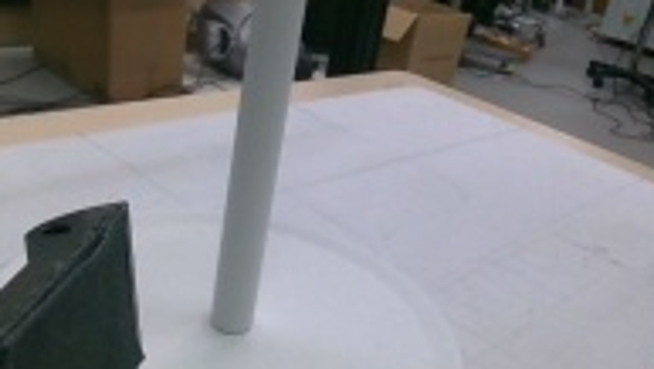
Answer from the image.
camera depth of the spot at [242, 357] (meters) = 0.31
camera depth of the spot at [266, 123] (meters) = 0.28
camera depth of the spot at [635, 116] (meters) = 3.35
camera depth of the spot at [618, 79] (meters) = 3.85
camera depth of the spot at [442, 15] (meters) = 2.81
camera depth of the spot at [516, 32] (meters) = 4.21
